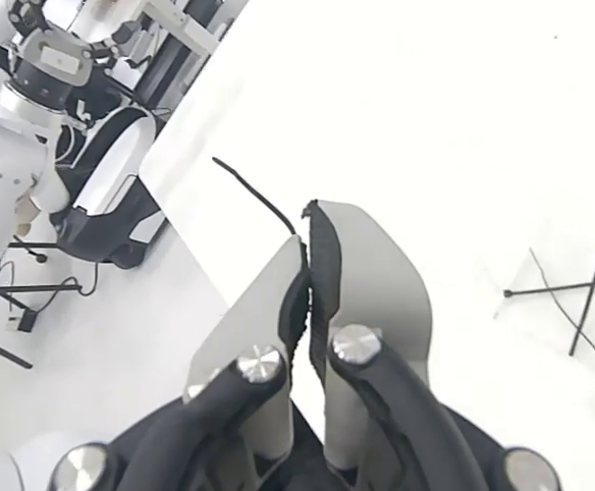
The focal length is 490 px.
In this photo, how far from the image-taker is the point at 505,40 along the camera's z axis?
380 mm

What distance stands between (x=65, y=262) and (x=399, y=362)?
306.6cm

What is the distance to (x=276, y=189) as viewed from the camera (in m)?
0.518

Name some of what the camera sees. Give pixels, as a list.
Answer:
- thin black zip tie (250, 187)

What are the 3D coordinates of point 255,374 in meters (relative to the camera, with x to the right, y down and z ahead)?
(-0.007, 0.024, 0.086)

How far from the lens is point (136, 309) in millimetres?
2105

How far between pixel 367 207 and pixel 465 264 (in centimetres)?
11.5

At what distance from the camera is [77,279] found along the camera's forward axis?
2635 millimetres

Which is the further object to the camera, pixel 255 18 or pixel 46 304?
pixel 46 304

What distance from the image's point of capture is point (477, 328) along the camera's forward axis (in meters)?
0.305

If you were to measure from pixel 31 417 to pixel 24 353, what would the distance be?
477mm

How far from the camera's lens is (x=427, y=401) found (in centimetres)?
7.7

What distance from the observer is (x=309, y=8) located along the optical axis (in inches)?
24.46

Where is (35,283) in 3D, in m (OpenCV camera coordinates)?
(-1.676, 0.249, 3.039)

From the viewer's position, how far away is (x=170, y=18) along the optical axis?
5.447 feet

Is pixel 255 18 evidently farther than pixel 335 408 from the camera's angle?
Yes

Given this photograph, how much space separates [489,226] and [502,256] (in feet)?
0.086

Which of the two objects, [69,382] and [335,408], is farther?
[69,382]
